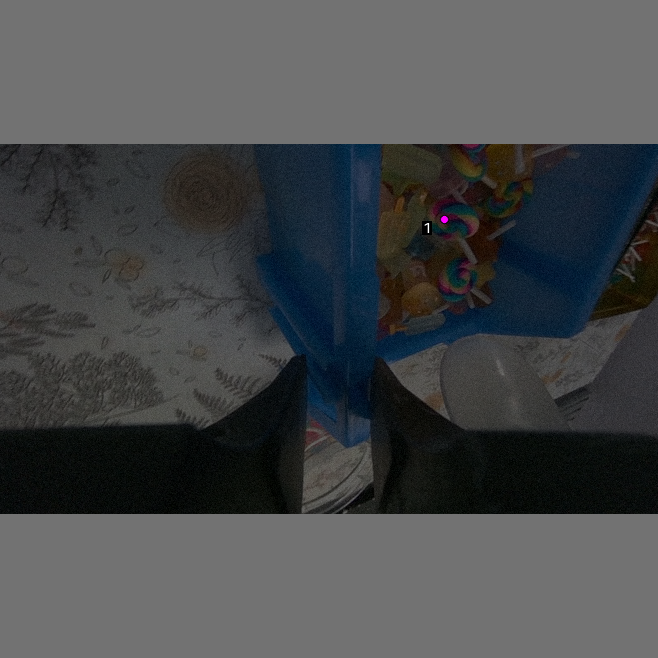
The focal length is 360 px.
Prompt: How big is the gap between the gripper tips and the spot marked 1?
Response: That's about 0.094 meters.

